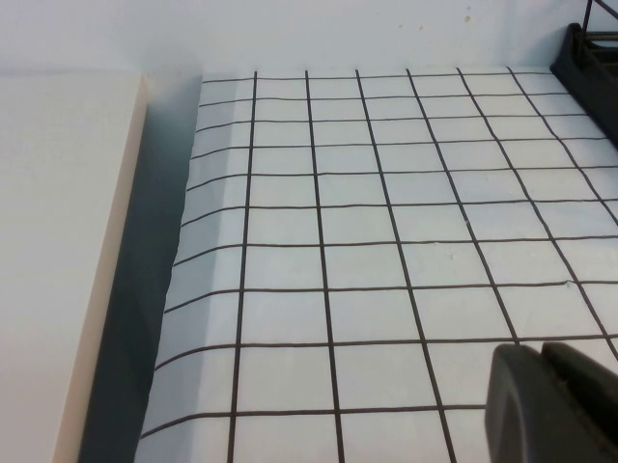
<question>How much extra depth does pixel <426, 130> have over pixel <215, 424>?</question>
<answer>That's about 226 mm.</answer>
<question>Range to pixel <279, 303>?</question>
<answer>Depth: 368 mm.</answer>
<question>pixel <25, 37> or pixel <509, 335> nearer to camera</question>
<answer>Pixel <509, 335> is nearer.</answer>
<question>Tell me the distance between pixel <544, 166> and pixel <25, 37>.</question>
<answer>482 mm or so.</answer>
